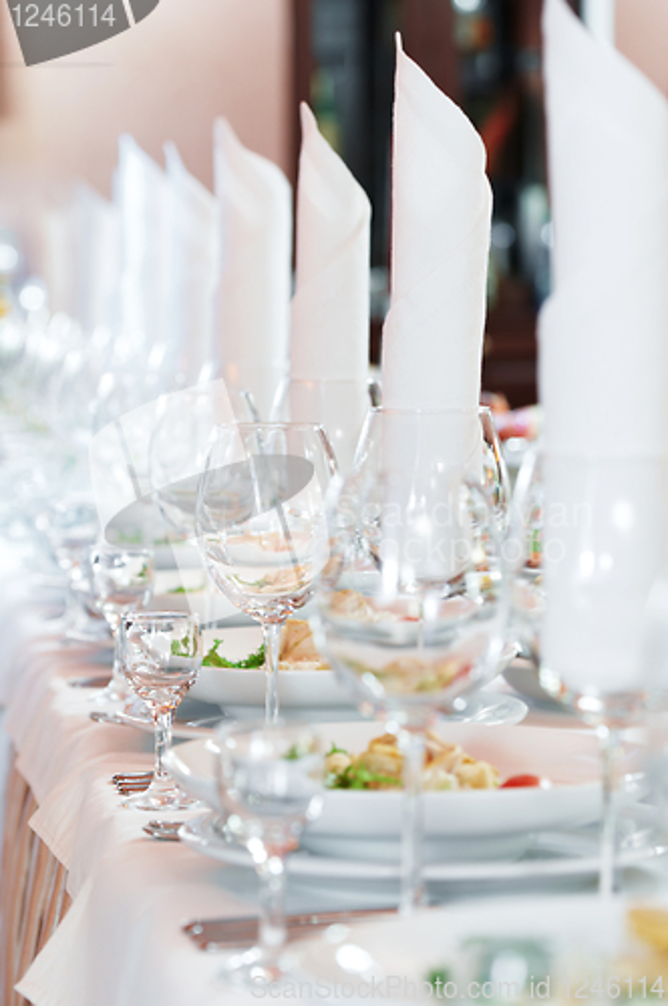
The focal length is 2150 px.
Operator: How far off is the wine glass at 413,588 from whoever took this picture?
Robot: 95.6 cm.
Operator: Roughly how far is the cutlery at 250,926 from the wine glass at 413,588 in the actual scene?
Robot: 16.6 cm.
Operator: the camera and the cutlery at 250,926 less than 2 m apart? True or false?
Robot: True.
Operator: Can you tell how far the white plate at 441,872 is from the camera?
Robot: 94.9 cm.
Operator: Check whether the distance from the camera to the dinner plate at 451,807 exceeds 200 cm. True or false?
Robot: False.
